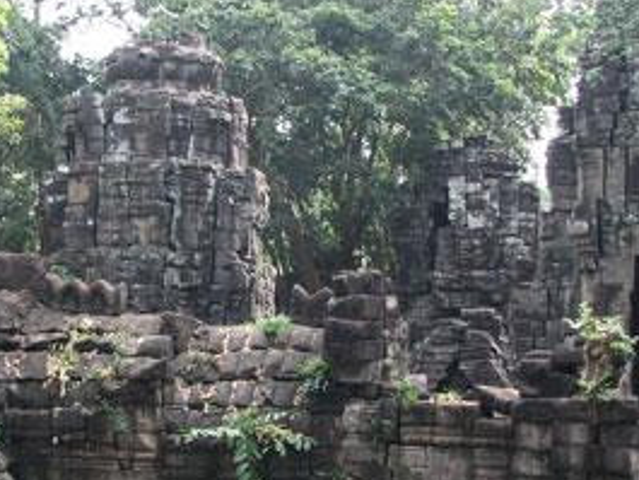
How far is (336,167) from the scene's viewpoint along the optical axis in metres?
30.7

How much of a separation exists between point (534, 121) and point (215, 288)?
13.6 metres

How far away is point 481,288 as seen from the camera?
26647 millimetres

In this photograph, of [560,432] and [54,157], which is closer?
[560,432]

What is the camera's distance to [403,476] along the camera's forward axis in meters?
12.1

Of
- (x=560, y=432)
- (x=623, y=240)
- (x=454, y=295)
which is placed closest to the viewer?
(x=560, y=432)

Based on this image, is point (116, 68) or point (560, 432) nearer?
point (560, 432)

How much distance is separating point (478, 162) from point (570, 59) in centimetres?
543

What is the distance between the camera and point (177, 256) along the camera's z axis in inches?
857

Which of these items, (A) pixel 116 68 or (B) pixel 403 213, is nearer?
(A) pixel 116 68

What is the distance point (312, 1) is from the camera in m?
32.0

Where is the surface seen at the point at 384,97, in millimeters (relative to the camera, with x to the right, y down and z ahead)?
(1433, -3136, 29591)

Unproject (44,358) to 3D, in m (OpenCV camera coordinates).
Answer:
(-2.66, 1.14, 12.87)

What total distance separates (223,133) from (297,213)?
32.9 feet

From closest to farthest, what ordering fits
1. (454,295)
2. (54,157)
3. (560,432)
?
(560,432), (454,295), (54,157)

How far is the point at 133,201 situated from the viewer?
2182 cm

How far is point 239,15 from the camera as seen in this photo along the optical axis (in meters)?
29.3

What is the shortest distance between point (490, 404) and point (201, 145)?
11.1m

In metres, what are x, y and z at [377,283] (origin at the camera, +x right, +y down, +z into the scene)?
(0.55, 0.41, 12.66)

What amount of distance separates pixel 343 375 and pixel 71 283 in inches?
137

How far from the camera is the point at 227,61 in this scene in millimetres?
29038

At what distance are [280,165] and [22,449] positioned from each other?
1863cm

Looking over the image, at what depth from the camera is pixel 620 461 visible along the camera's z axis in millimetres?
11716
